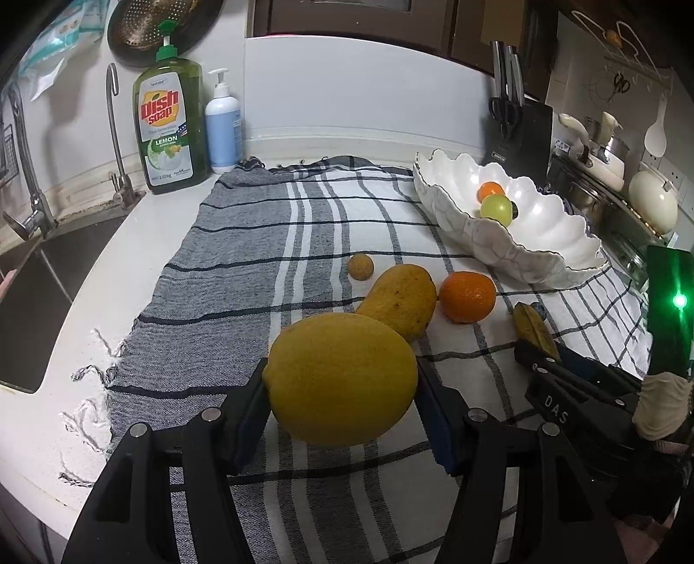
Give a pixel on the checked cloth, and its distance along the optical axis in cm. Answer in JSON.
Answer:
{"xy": [243, 260], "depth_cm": 23.6}

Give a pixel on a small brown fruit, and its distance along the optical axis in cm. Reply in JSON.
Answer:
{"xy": [361, 266], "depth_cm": 22.2}

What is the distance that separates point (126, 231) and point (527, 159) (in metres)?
0.722

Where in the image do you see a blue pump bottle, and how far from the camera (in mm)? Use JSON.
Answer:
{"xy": [224, 130], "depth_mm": 335}

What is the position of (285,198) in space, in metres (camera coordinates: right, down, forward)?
(-0.077, -0.127, 0.329)

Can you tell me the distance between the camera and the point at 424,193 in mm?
266

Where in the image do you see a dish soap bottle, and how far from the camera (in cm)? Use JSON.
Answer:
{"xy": [171, 130], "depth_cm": 27.5}

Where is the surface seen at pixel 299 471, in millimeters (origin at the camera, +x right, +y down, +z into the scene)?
(-24, 97, 122)

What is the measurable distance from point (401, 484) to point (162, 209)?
42.0 centimetres

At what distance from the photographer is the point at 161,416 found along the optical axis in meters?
0.128

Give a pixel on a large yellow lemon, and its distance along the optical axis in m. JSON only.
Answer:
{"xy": [341, 380], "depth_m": 0.081}

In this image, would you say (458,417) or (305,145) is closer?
(458,417)

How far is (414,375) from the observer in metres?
0.095

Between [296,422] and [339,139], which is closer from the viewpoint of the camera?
[296,422]

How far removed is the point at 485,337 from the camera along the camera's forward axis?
199 mm

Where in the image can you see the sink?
(39,300)

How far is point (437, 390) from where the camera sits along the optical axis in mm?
87

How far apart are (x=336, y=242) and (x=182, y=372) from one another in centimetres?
18.7

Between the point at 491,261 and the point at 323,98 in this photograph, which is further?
the point at 323,98

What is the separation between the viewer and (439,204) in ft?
0.788

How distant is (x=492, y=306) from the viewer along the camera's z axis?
0.613 ft

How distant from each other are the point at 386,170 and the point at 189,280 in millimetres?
365

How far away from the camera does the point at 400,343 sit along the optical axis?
0.097 metres
